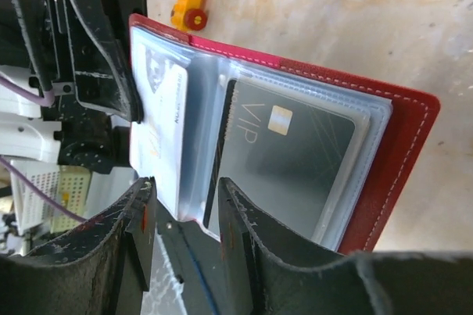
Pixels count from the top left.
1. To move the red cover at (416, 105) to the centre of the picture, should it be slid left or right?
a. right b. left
b
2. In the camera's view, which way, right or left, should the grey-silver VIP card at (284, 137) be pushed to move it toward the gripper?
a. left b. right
a
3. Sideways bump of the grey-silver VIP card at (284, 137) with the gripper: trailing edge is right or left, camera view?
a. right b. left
b
